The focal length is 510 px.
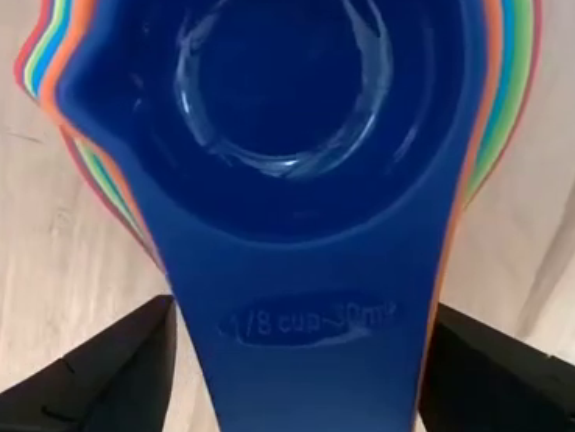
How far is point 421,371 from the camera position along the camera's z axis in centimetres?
8.6

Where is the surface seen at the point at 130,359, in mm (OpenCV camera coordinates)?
(-23, 21, 72)

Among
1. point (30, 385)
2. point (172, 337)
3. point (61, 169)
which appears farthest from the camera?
point (61, 169)

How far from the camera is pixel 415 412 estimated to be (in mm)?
89

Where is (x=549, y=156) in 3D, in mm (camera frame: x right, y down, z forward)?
(73, -17, 149)

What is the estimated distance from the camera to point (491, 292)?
0.16 metres

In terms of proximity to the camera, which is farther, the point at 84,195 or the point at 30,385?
the point at 84,195

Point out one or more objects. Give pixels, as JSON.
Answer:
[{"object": "dark blue cup", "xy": [287, 77]}]

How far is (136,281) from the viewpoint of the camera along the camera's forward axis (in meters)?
0.15

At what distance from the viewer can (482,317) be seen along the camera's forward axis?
159mm

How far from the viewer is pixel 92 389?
0.207 ft

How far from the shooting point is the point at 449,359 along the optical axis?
86mm

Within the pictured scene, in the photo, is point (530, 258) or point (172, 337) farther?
point (530, 258)

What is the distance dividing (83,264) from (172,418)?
5.8 cm

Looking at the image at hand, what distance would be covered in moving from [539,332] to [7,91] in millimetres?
173

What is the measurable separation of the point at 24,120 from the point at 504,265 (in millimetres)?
145

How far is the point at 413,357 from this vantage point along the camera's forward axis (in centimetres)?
8.3

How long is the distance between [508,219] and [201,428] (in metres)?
0.12
